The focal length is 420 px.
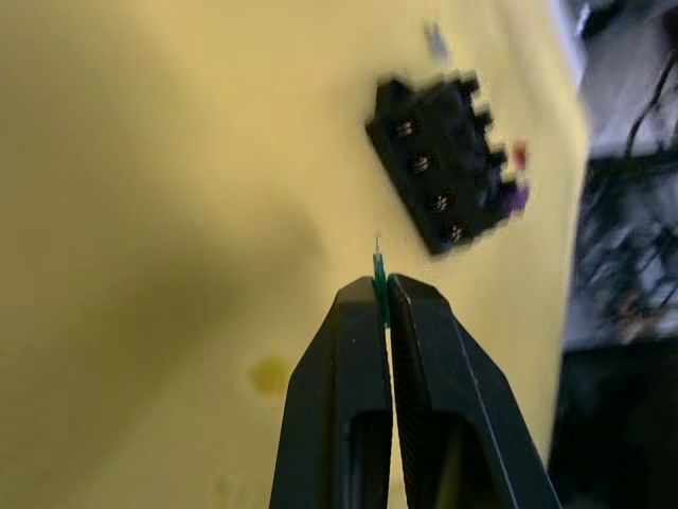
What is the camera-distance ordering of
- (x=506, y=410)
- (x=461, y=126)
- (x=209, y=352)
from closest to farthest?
(x=506, y=410), (x=209, y=352), (x=461, y=126)

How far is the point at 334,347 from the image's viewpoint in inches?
2.81

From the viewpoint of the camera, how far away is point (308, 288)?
0.127m

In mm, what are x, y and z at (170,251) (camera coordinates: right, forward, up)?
(-39, 98, 0)

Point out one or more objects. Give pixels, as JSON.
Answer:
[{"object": "green fuse", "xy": [379, 288]}]

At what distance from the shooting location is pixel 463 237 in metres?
0.182

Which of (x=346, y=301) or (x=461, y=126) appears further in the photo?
(x=461, y=126)

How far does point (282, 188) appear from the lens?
0.415ft

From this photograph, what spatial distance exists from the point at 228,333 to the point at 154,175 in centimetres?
4.2

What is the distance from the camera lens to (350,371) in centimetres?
6.4

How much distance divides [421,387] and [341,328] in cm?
1.7

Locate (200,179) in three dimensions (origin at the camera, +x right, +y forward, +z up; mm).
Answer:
(-35, 107, 19)

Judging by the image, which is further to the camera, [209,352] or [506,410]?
[209,352]

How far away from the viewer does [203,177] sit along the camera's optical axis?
0.108m

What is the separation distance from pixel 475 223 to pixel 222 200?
11.1cm

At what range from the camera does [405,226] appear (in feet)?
0.593

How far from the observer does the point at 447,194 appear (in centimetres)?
17.5

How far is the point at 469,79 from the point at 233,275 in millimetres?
141
